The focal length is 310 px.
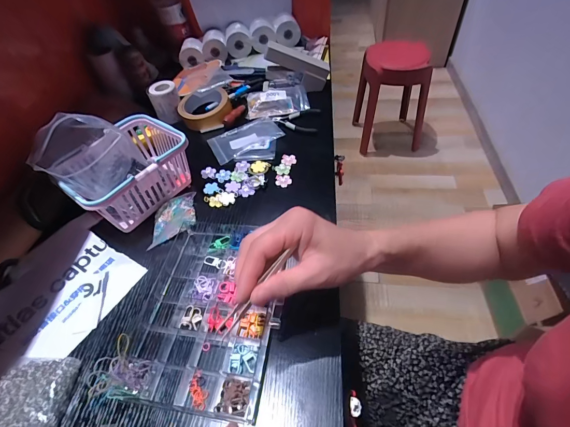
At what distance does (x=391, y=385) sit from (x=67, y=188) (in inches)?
21.71

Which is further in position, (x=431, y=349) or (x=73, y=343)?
(x=431, y=349)

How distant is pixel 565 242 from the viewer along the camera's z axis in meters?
0.286

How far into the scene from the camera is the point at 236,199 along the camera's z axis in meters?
0.462

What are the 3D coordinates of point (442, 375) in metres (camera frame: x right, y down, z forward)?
(0.239, 0.246, 0.476)

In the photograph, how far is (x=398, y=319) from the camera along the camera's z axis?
1.006 m

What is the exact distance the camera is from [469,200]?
1322mm

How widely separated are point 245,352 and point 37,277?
293 millimetres

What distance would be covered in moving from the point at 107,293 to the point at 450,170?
1435 mm

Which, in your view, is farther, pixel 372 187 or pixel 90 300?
pixel 372 187

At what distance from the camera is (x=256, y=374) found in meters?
0.307

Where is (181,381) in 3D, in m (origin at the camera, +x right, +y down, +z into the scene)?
(-0.103, 0.166, 0.310)

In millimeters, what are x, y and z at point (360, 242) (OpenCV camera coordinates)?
(71, 27, 296)

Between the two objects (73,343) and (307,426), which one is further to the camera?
(73,343)

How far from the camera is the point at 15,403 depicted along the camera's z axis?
0.299 m

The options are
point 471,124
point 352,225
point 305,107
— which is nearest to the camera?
point 305,107

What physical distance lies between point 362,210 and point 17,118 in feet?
3.884

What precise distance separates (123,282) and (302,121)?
0.385 meters

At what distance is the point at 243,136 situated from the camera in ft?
1.822

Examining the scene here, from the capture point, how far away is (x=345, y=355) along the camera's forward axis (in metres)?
0.617

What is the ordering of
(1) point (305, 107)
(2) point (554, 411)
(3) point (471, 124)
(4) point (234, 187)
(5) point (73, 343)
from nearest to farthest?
(2) point (554, 411)
(5) point (73, 343)
(4) point (234, 187)
(1) point (305, 107)
(3) point (471, 124)

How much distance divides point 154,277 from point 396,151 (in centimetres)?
136.8

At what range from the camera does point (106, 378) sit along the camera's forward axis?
12.51 inches
